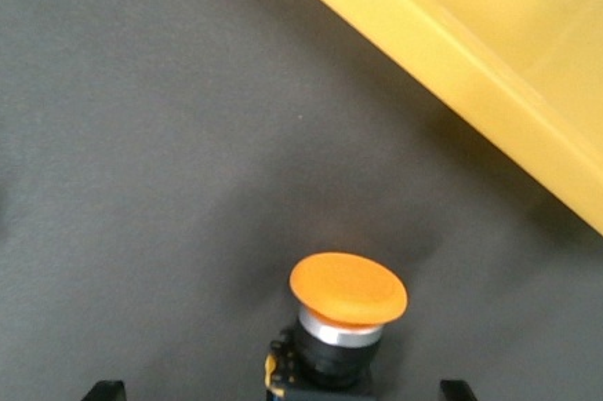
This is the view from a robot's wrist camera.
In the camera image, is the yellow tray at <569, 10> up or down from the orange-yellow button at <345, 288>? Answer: Up.
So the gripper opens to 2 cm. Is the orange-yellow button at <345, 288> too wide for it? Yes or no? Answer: Yes.
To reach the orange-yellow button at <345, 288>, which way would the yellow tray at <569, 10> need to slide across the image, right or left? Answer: Left.
